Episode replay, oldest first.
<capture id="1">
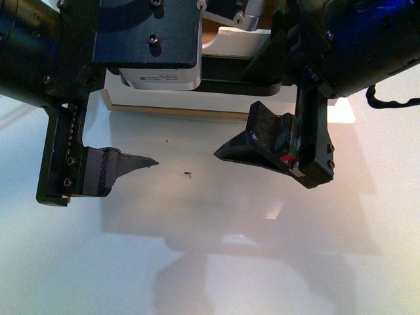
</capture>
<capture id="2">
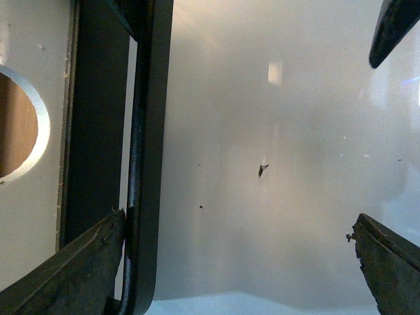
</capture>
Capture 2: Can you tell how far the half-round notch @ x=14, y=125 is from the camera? Approximately 20.6 centimeters.
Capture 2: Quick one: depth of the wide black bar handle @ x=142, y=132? Approximately 9.4 centimeters.
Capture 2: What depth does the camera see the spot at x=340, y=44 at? Approximately 22.7 centimeters.
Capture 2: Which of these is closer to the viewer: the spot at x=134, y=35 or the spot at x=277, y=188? The spot at x=134, y=35.
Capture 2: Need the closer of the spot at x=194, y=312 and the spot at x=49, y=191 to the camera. The spot at x=49, y=191.
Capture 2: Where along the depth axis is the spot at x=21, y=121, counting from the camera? Approximately 20.3 centimeters.
